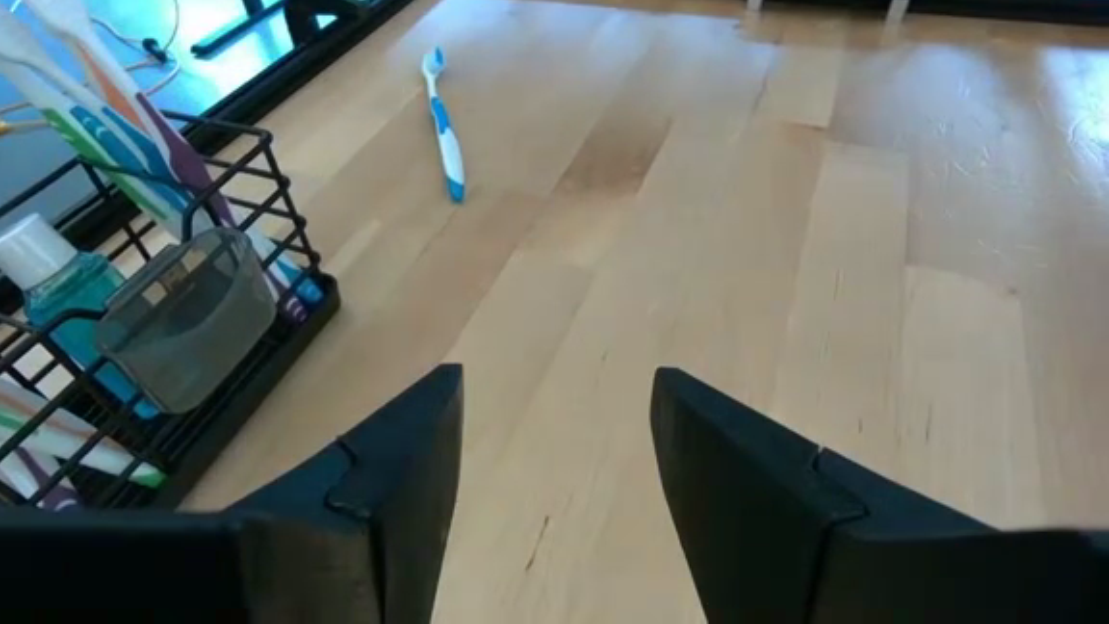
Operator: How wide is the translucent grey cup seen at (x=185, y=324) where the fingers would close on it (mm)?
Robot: 62
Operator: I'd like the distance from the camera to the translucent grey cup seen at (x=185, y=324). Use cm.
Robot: 21.7
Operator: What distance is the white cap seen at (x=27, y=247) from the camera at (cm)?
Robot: 22.9
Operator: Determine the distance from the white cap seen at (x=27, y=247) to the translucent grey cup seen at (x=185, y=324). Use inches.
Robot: 2.8
